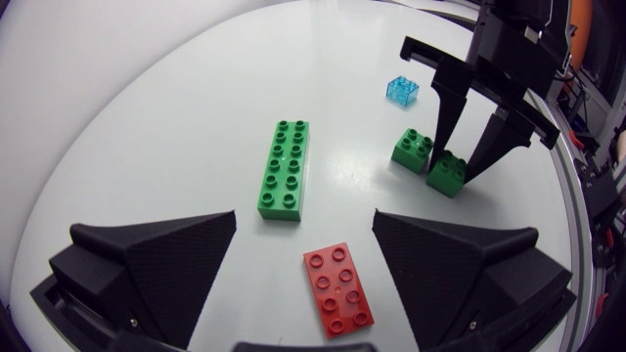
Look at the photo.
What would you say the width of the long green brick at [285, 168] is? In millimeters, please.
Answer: 31 mm
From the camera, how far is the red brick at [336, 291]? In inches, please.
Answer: 4.9 in
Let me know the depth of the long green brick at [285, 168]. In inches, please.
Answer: 7.1 in
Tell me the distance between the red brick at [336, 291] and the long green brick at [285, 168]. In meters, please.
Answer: 0.103 m
